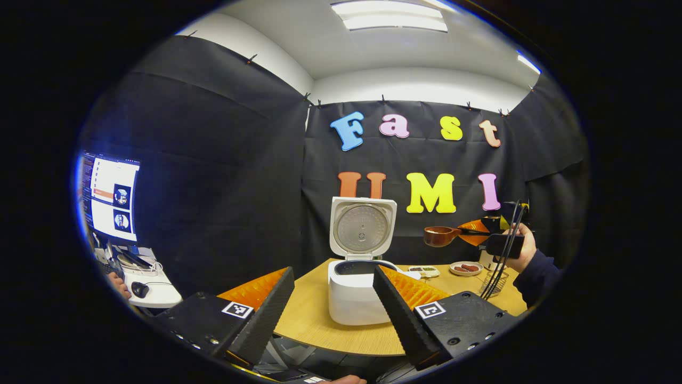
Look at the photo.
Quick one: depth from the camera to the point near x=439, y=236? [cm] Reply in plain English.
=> In camera coordinates, the point near x=439, y=236 has a depth of 33.2 cm.
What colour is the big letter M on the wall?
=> Yellow
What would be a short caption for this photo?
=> Gripper facing an open rice cooker
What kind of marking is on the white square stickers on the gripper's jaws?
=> Black-and-white square marker pattern
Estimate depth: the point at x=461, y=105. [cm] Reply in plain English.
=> The point at x=461, y=105 appears at a camera distance of 99.3 cm.
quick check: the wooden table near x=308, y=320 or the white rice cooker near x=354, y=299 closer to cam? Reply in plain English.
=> Of the wooden table near x=308, y=320 and the white rice cooker near x=354, y=299, the shallower in depth is the white rice cooker.
